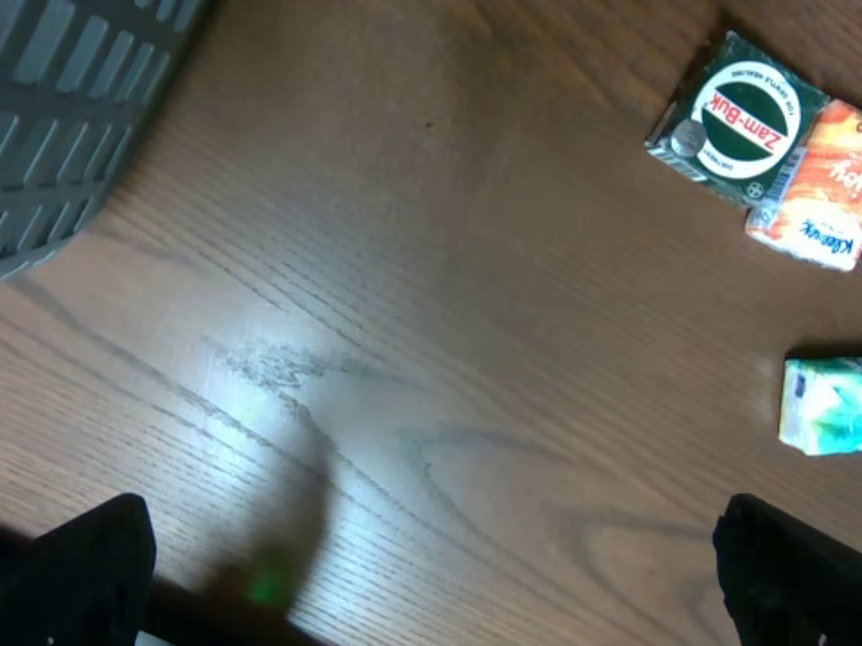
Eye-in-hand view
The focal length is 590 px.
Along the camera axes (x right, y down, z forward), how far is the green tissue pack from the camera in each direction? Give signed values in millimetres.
237, 41, 318
